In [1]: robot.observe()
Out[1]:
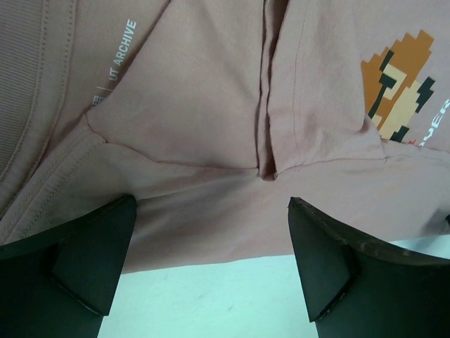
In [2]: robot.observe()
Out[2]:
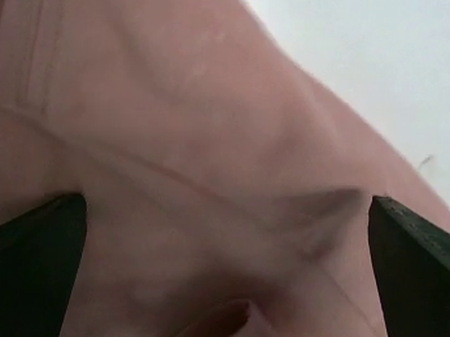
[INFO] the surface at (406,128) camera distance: 19.7 cm
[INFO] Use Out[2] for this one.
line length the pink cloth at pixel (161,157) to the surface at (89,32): 4.0 cm
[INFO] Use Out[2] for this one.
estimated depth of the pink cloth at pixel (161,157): 14.9 cm
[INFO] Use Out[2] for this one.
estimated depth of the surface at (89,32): 13.5 cm
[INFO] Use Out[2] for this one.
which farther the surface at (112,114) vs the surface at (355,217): the surface at (355,217)
